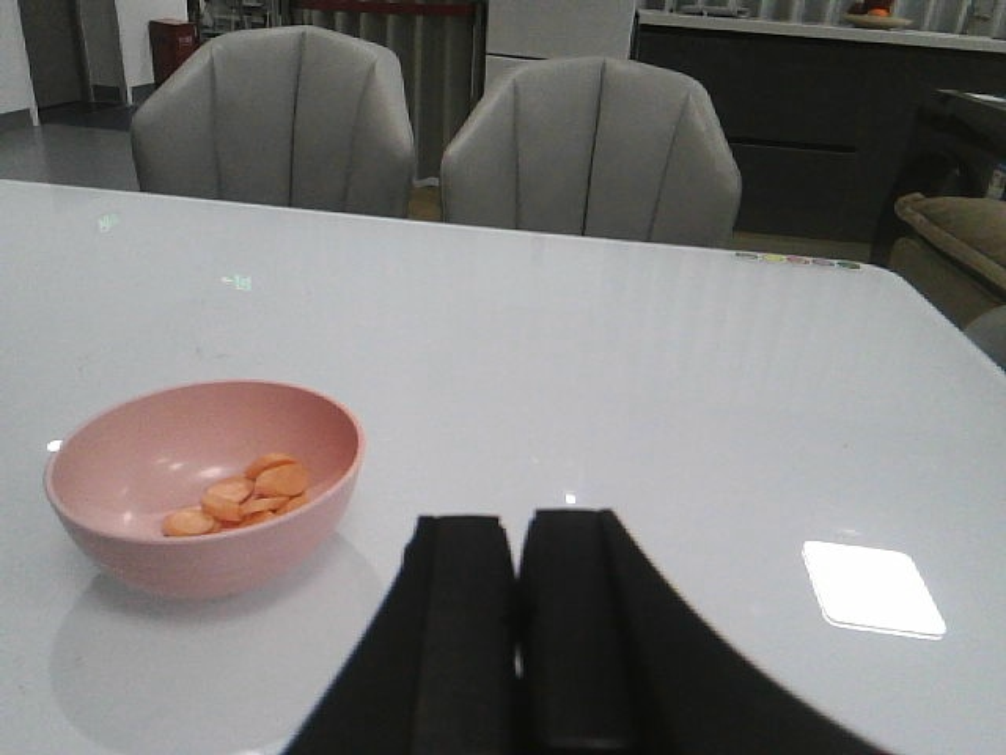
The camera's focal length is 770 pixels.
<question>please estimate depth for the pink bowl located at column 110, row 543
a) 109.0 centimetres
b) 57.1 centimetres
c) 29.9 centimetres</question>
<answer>c</answer>
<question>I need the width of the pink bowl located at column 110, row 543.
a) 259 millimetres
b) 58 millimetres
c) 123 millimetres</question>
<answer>c</answer>
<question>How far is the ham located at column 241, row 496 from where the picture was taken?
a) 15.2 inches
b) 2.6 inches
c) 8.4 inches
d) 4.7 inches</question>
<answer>a</answer>
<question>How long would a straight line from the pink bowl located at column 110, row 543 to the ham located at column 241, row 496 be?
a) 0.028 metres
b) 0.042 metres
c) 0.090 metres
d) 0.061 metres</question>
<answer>c</answer>
